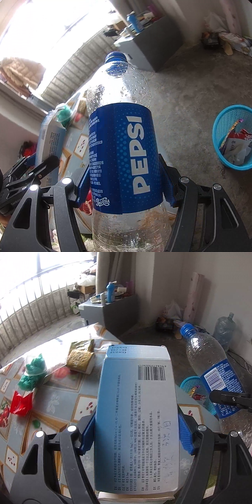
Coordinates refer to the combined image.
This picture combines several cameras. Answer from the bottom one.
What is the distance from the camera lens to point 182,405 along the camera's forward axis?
0.801 ft

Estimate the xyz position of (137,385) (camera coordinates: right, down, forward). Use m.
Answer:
(0.010, 0.007, 0.105)

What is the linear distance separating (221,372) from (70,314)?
2.42 meters

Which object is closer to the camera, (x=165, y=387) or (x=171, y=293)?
(x=165, y=387)

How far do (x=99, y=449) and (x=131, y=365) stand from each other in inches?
3.18

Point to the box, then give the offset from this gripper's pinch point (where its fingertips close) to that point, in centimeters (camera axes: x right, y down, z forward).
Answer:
(137, 417), offset (-0.4, 0.0, -3.8)

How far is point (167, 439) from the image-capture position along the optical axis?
8.2 cm

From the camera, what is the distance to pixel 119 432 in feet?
0.29

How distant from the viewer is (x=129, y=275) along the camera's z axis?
1036 millimetres

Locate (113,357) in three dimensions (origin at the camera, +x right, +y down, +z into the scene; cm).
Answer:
(-1.3, -2.1, 12.0)

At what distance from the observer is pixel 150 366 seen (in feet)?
0.37

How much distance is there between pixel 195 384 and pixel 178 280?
139.9 cm

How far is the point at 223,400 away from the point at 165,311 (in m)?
1.47

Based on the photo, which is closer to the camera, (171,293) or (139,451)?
(139,451)

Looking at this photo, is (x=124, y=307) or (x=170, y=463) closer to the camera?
(x=170, y=463)

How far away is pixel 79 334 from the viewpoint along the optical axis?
1.451ft

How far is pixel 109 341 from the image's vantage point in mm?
400

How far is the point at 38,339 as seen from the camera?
1.41 metres
